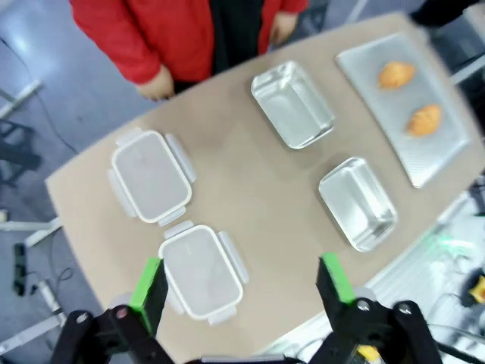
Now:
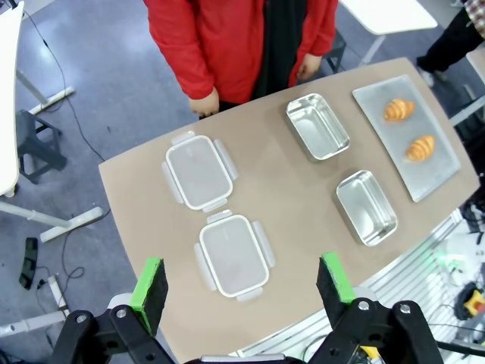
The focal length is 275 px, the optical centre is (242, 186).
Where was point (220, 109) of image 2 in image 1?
[175, 91]
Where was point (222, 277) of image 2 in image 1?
[189, 298]
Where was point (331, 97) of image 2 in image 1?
[311, 64]
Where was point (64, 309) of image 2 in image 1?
[59, 313]
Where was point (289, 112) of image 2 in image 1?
[255, 90]
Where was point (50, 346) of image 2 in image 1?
[49, 349]
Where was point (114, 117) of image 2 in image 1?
[83, 105]
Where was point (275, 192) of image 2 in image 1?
[244, 192]
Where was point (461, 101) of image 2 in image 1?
[457, 60]
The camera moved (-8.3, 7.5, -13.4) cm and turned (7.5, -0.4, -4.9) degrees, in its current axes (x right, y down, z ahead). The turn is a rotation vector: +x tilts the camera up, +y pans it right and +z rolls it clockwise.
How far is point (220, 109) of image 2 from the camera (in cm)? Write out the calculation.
In image 1: (175, 91)
Lens distortion: too large to triangulate
Estimated depth: about 90.8 cm
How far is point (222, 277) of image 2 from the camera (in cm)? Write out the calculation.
In image 1: (189, 298)
Lens distortion: too large to triangulate
Estimated depth: about 64.8 cm
